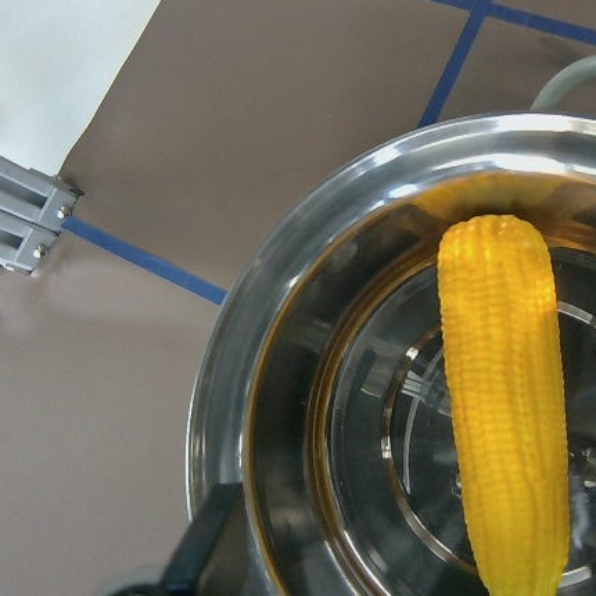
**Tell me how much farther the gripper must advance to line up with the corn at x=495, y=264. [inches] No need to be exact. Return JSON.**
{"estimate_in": 4}

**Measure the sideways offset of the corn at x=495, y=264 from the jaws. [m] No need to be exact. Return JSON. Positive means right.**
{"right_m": 0.03}

